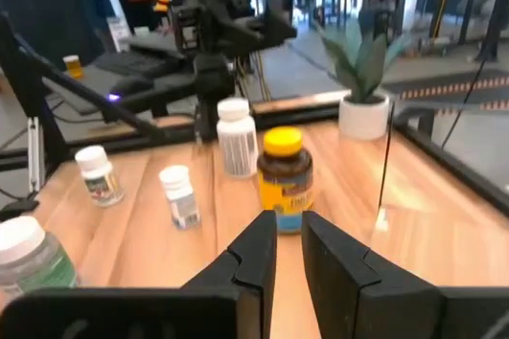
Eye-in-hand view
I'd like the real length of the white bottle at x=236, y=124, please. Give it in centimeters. 13.6
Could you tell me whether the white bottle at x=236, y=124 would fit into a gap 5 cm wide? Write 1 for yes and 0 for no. 0
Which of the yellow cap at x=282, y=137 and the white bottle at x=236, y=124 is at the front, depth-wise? yellow cap
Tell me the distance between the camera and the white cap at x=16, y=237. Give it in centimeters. 29.5
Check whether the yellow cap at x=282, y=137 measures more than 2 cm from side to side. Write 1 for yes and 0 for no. 1
